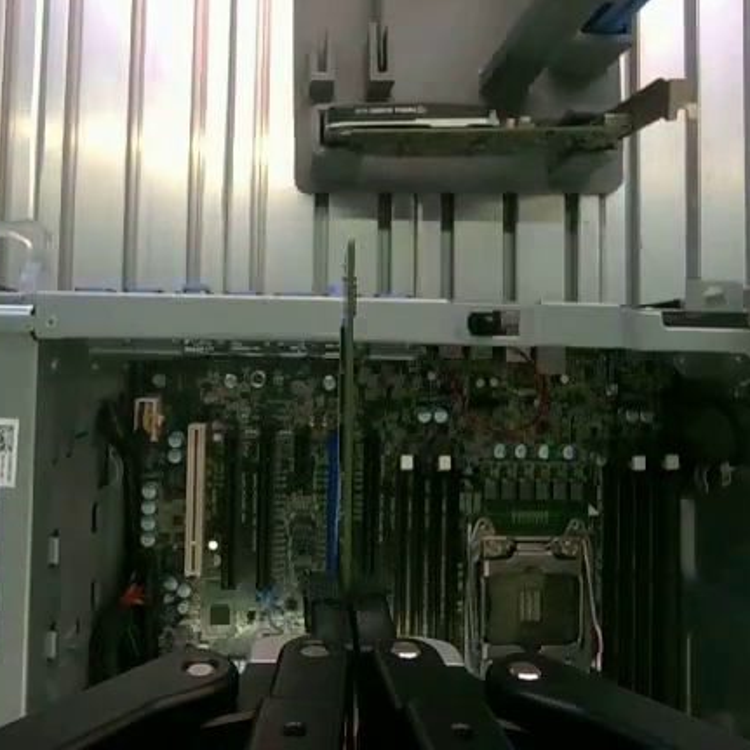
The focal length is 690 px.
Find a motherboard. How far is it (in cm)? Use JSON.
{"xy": [482, 444], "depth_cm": 40.7}
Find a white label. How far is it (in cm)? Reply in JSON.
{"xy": [0, 432], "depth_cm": 25.7}
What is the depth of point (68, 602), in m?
0.301
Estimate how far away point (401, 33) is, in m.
0.428
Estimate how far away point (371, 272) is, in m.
0.430
